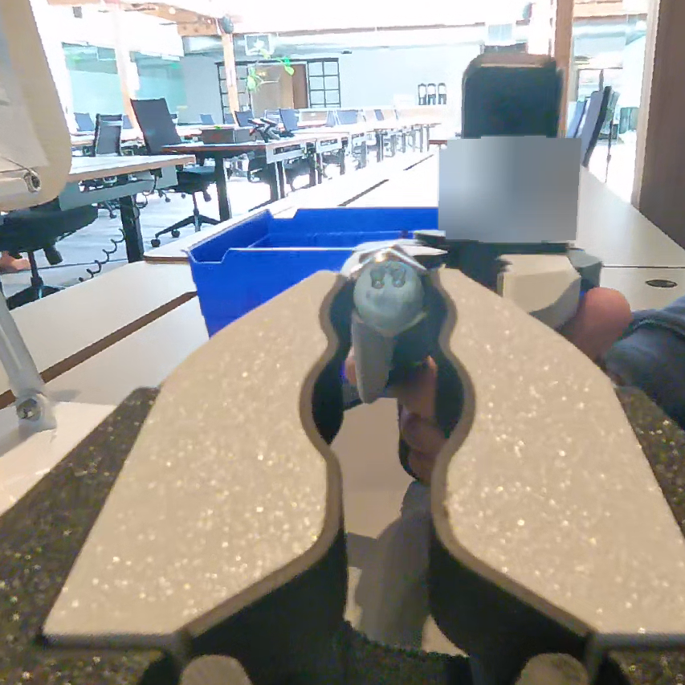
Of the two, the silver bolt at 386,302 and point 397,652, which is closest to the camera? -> The silver bolt at 386,302 is in front.
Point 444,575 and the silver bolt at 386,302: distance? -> I get 2.7 in.
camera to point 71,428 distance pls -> Approximately 16.9 in.
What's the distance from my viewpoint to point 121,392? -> It's 19.5 in away.
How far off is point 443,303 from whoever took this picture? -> It's 4.5 in away.
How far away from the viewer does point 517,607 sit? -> I'd estimate 2.5 in.
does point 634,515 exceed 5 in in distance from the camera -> no
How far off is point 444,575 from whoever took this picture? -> Estimated at 2.9 in.
